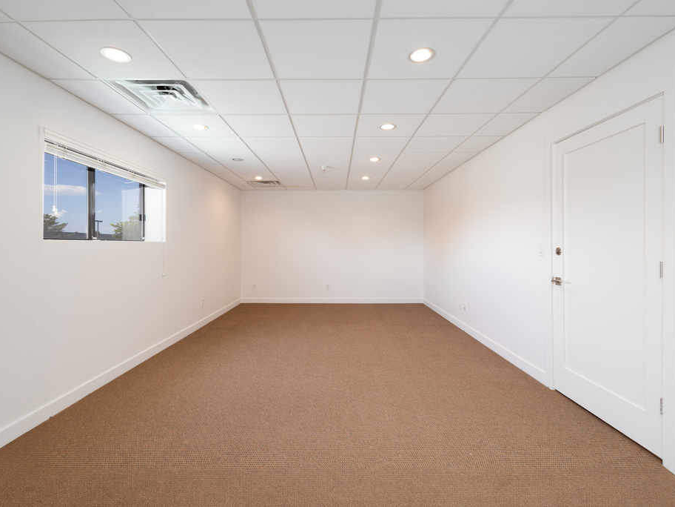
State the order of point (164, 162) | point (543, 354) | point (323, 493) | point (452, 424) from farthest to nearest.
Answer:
point (164, 162) → point (543, 354) → point (452, 424) → point (323, 493)

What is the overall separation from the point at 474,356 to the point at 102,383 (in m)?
3.90

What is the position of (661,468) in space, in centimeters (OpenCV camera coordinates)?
(190, 126, 173)

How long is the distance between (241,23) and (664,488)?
3.43 m

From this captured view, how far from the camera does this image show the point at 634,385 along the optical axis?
1958mm

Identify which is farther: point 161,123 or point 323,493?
point 161,123

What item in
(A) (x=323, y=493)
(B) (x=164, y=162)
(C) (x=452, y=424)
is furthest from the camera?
(B) (x=164, y=162)

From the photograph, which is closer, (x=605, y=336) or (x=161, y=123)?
(x=605, y=336)

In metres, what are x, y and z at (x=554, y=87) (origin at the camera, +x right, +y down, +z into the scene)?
(1.72, -1.31, 2.33)

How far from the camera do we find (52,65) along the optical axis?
6.59ft

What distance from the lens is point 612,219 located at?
2084 millimetres

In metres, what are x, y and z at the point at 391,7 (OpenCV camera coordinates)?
(0.28, -1.29, 1.53)

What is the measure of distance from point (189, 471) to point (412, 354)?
2.58 meters

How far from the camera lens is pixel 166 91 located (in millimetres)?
2352

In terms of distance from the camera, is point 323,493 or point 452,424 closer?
point 323,493

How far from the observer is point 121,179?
3094 millimetres

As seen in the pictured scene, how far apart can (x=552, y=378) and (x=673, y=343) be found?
45.2 inches

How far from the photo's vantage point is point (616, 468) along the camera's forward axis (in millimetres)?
1732

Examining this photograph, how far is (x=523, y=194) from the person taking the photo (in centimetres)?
305

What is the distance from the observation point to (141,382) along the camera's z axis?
2778 mm

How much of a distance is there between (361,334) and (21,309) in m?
3.57

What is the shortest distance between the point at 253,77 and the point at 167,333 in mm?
3225

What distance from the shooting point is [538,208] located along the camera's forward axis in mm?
2830
